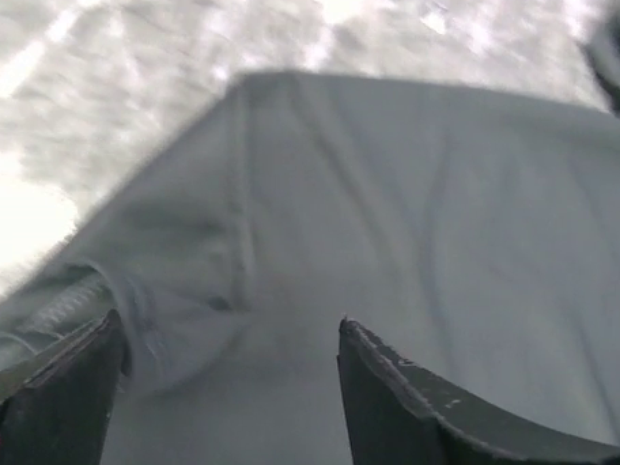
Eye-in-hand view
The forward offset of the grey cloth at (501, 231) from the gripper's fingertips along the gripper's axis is 0.098m.
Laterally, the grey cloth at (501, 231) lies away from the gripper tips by 0.128m right.
